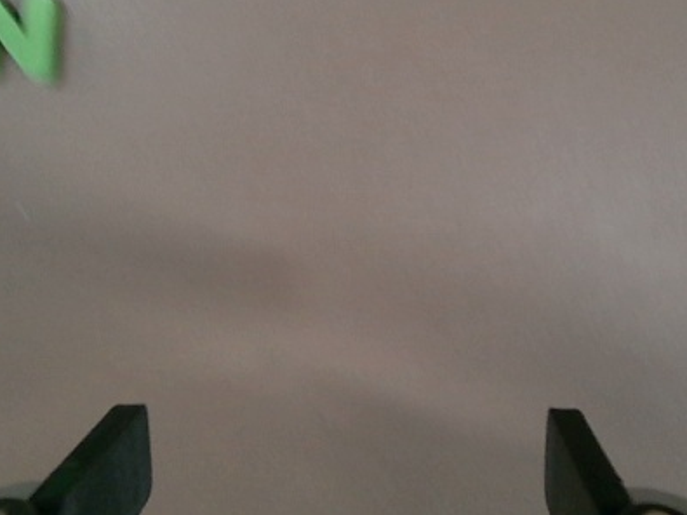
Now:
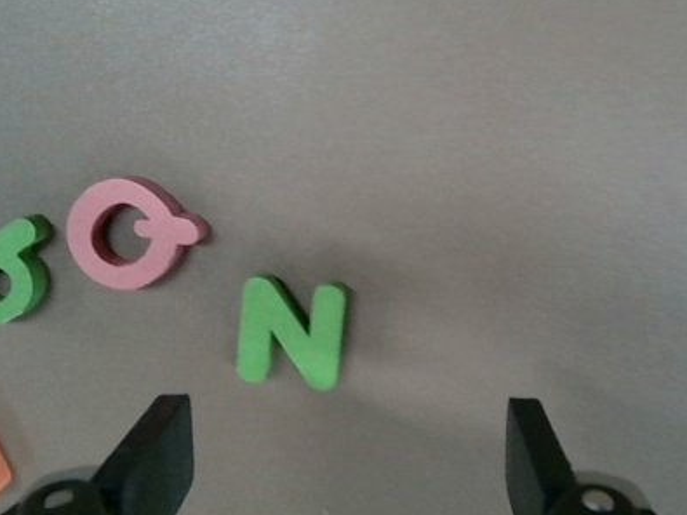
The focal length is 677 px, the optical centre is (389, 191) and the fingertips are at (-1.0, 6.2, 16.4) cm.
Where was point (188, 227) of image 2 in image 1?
out of view
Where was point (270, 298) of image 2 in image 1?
out of view
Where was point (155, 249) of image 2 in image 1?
out of view
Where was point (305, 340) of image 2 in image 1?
[23, 41]
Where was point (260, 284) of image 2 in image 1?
out of view
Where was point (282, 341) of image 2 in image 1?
[3, 42]
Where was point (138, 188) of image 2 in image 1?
out of view
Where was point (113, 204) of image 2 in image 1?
out of view
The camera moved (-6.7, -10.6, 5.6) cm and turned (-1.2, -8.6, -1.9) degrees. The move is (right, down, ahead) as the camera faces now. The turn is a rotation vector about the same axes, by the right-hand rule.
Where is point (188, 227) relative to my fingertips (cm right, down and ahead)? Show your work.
Same point in image 1: out of view, so can't triangulate
Depth ≈ 19.6 cm
Right of the camera = (x - centre x) · depth / focal length = (188 - 389) · 19.6 / 677 = -5.8 cm
Down from the camera = (y - centre y) · depth / focal length = (227 - 191) · 19.6 / 677 = 1.0 cm
Offset = (right, down, depth) - fingertips = (-5.8, 1.0, 19.6) - (-1.0, 6.2, 16.4) = (-4.8, -5.2, 3.2) cm
Between the fingers? no
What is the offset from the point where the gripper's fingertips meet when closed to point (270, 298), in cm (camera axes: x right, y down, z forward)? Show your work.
Same point in image 1: out of view, so can't triangulate
Depth ≈ 19.6 cm
Right of the camera = (x - centre x) · depth / focal length = (270 - 389) · 19.6 / 677 = -3.4 cm
Down from the camera = (y - centre y) · depth / focal length = (298 - 191) · 19.6 / 677 = 3.1 cm
Offset = (right, down, depth) - fingertips = (-3.4, 3.1, 19.6) - (-1.0, 6.2, 16.4) = (-2.4, -3.1, 3.2) cm
Between the fingers? no
